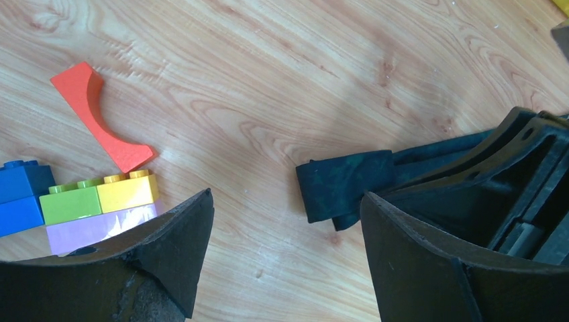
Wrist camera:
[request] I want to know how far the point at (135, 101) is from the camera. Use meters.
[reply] Depth: 0.222 m.
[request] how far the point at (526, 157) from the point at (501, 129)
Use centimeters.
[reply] About 3.9 cm apart.
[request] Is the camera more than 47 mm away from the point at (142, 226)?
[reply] yes
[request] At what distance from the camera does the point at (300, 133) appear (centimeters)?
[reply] Depth: 26.2 cm.
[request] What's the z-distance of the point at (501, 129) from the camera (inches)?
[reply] Depth: 7.0 in.
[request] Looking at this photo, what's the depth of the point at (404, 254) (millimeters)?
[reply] That's 94 mm.
